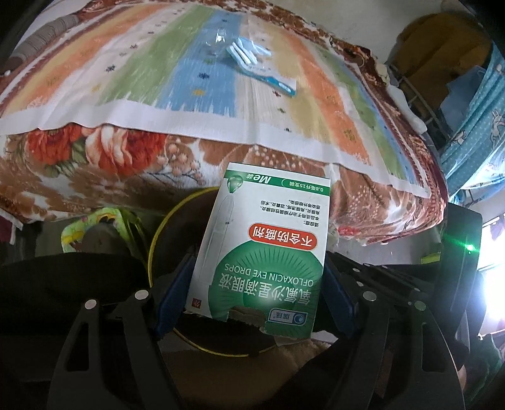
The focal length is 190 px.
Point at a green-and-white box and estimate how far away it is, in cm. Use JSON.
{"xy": [264, 247], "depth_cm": 9.8}
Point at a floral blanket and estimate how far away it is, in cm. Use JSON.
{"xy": [388, 185], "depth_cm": 38.1}
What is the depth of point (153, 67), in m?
0.242
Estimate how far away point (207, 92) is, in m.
0.259
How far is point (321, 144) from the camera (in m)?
0.306
